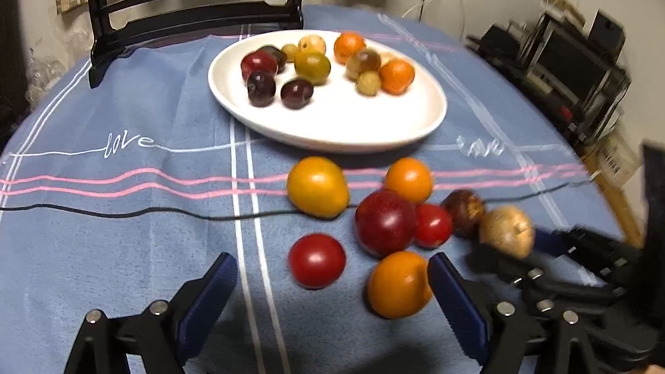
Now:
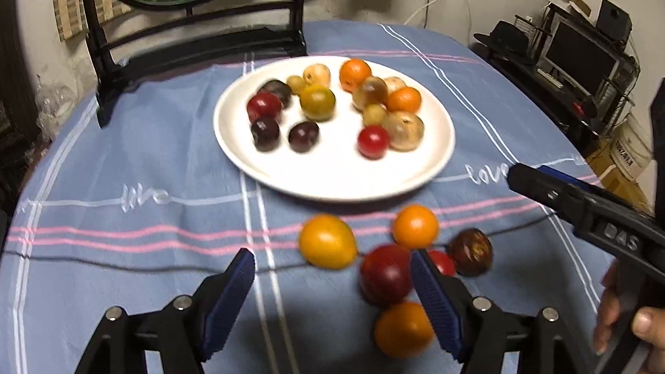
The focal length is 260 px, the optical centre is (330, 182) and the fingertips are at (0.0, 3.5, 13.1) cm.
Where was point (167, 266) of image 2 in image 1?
[143, 209]
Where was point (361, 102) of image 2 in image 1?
[355, 69]
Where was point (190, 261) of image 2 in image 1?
[169, 203]
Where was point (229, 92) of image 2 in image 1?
[225, 52]
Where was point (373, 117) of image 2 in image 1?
[366, 84]
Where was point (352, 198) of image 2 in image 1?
[345, 144]
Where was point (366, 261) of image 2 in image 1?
[359, 209]
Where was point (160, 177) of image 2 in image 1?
[147, 126]
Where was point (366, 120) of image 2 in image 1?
[360, 86]
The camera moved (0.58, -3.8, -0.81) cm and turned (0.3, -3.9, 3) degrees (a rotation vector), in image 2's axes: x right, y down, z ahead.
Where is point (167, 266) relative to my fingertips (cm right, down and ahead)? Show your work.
Match in image 1: (143, 209)
Lens distortion: too large to triangulate
Depth by eye ≈ 16.3 cm
Right of the camera ≈ -12.5 cm
Down from the camera ≈ 6.4 cm
Offset = (right, down, depth) − fingertips = (-12.5, 6.4, 16.3) − (0.0, 3.5, 13.1) = (-12.5, 2.9, 3.2) cm
Between the fingers? no
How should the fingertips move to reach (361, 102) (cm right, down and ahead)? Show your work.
Match in image 1: (355, 69)
Lens distortion: too large to triangulate
Depth by eye ≈ 28.2 cm
Right of the camera ≈ 3.5 cm
Down from the camera ≈ -9.0 cm
Offset = (right, down, depth) − fingertips = (3.5, -9.0, 28.2) − (0.0, 3.5, 13.1) = (3.5, -12.5, 15.1) cm
Between the fingers? no
